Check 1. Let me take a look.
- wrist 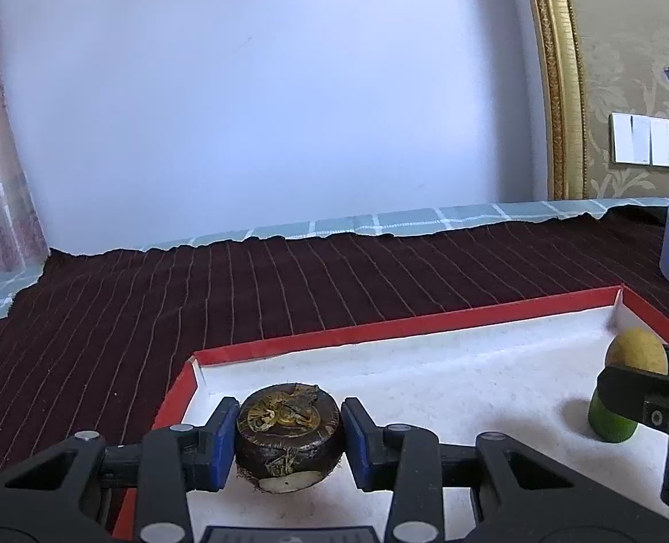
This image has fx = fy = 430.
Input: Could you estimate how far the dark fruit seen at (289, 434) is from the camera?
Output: Around 123 mm.
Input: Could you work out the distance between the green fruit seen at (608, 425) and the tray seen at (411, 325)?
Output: I get 137 mm.
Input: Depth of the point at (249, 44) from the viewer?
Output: It's roughly 762 mm from the lens.
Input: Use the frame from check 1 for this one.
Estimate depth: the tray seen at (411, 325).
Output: Roughly 270 mm from the viewpoint.
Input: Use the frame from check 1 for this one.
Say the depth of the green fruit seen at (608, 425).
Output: I'd say 181 mm.
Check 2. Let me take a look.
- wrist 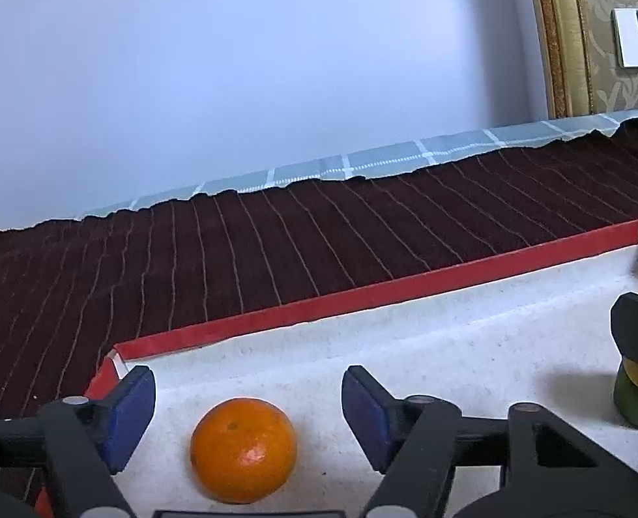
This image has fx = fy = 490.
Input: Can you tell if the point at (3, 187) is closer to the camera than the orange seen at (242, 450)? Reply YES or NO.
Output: NO
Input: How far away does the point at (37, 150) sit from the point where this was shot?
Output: Approximately 871 mm.
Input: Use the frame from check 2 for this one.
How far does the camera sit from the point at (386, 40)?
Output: It's roughly 733 mm from the lens.
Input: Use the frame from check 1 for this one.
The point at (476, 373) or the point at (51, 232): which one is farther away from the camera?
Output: Farther: the point at (51, 232)
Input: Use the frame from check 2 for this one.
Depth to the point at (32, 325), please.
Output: It's about 342 mm away.
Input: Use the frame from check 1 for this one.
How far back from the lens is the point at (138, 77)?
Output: Looks like 804 mm.
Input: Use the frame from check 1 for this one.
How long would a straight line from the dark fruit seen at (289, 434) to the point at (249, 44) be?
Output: Roughly 826 mm in a straight line.
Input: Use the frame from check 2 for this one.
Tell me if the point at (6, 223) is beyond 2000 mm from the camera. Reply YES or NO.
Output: NO
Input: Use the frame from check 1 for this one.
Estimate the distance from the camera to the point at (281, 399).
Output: About 138 mm.
